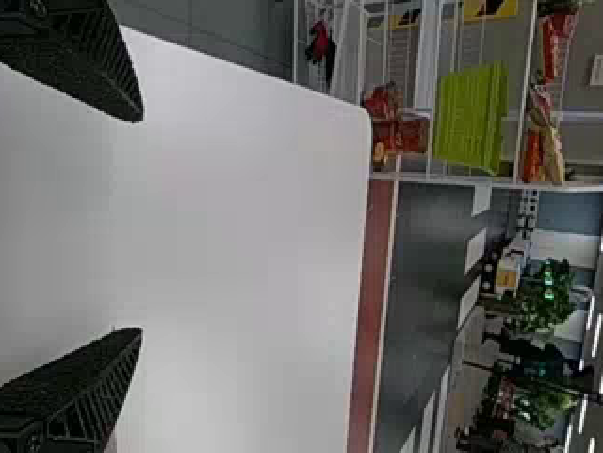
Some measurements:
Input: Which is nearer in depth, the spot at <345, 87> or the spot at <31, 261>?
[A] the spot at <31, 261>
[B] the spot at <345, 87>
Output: A
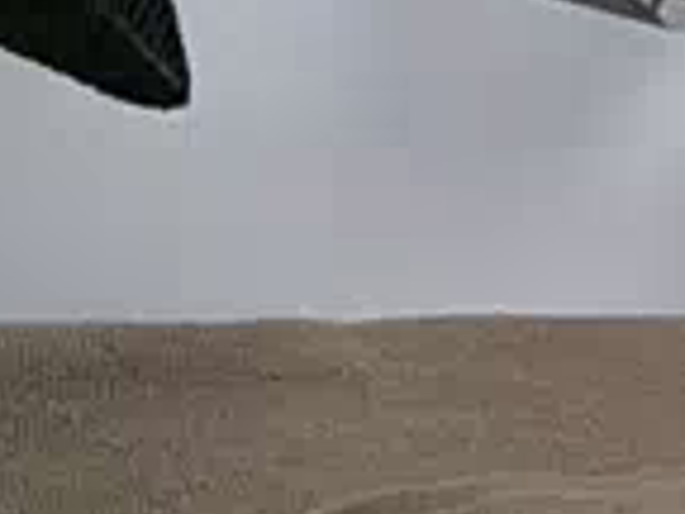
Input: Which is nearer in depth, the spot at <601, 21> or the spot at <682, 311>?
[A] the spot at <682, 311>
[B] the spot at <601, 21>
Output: A
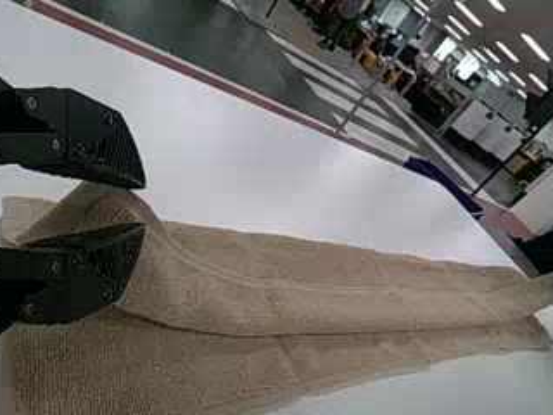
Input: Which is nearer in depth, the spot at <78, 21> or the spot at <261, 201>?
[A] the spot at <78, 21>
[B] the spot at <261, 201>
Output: B
